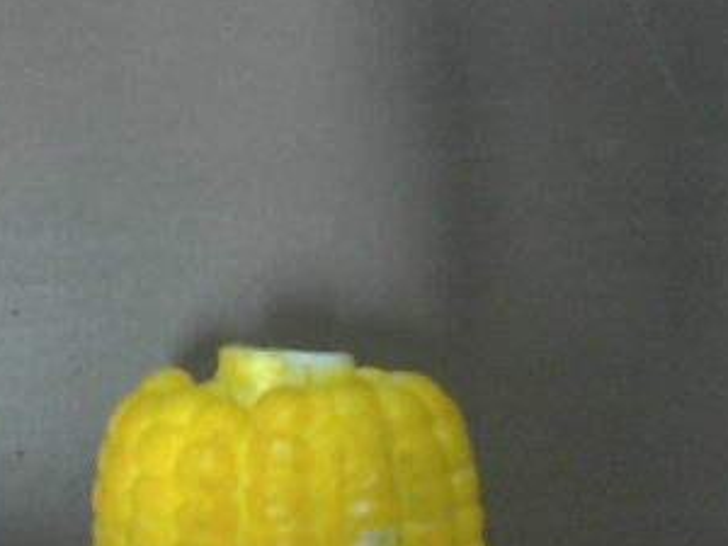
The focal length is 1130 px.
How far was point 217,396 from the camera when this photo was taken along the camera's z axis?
139 millimetres

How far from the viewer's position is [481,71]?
6.99 inches

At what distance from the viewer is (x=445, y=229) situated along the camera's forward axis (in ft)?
0.58

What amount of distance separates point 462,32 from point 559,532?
7.9 cm

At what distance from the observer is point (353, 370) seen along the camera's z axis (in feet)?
0.48

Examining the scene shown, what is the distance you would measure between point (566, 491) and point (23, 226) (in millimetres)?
94

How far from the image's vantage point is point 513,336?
178 millimetres

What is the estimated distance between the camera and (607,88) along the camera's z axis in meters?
0.18

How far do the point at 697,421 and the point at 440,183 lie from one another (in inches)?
2.15

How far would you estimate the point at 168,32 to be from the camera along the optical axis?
0.17 meters

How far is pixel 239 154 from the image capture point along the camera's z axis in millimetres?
175

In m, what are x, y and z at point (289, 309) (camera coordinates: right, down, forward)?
(-0.012, 0.006, 0.175)

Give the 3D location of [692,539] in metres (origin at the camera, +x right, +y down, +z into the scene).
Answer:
(0.051, 0.042, 0.179)

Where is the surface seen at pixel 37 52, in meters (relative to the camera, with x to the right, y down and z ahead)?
(-0.051, -0.034, 0.173)

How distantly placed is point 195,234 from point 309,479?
2.28 inches

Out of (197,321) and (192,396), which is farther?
(197,321)

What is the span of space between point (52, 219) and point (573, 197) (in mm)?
81

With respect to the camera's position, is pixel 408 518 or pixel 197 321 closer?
pixel 408 518

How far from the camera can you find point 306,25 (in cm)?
17.6

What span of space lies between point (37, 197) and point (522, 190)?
2.97 inches

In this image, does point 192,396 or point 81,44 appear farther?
point 81,44
